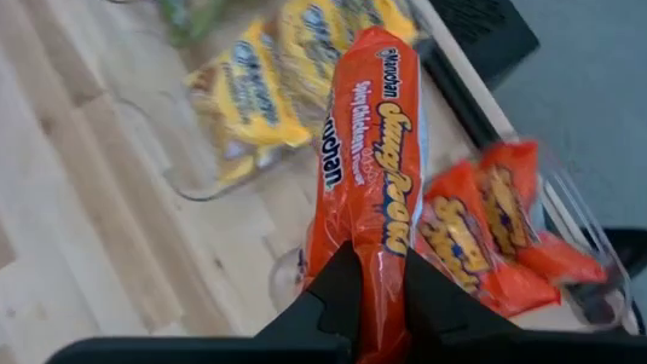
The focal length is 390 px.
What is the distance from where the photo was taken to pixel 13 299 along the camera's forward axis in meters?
0.426

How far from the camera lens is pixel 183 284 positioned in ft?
1.380

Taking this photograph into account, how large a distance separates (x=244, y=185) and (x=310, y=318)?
376mm

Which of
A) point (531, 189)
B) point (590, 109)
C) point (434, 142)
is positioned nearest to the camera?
point (531, 189)

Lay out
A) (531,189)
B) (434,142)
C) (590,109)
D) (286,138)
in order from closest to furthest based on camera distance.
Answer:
(531,189)
(286,138)
(434,142)
(590,109)

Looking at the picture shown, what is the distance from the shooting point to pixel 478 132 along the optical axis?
1.323 ft

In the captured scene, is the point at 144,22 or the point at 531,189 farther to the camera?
the point at 144,22

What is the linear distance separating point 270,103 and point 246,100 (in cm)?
2.3

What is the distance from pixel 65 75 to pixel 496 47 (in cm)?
66.4

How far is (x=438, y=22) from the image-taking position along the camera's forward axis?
422 mm

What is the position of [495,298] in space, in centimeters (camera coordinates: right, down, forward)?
(14.0, 9.4, 31.1)

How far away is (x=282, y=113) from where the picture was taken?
0.367 metres

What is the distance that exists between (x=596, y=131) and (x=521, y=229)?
1.149 meters

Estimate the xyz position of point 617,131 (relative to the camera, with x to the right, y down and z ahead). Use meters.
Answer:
(0.923, -0.160, 1.198)

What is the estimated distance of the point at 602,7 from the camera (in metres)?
1.242

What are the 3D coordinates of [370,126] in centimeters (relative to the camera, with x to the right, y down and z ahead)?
(1.3, -1.5, 10.9)

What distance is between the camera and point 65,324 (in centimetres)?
42.1

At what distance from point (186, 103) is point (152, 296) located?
21.6 centimetres

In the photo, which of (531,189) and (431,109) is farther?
(431,109)

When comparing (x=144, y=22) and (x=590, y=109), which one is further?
(x=590, y=109)

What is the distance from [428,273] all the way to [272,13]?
43.2cm

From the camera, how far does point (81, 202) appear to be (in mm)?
436

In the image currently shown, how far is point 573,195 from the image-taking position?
315 millimetres
